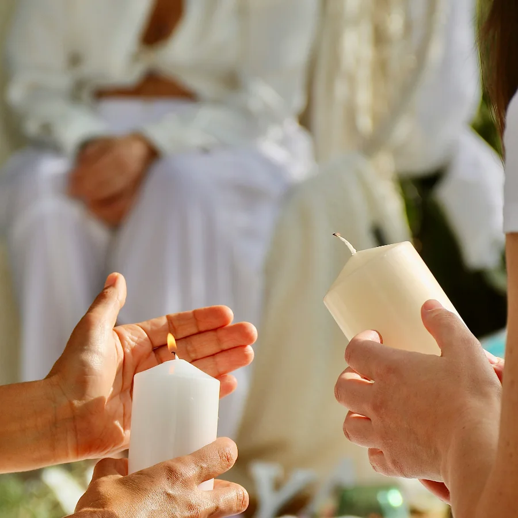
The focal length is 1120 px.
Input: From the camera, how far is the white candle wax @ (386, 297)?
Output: Roughly 85.8 centimeters.
